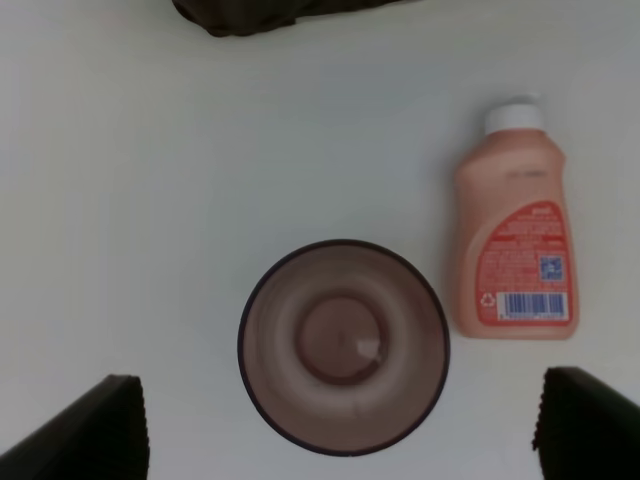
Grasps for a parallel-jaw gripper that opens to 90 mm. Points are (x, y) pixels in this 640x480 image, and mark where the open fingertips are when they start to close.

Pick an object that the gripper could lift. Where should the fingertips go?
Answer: [[236, 407], [445, 281]]

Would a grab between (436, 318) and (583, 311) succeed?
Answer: No

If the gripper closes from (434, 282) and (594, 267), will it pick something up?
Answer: No

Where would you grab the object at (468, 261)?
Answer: [[431, 200], [572, 201]]

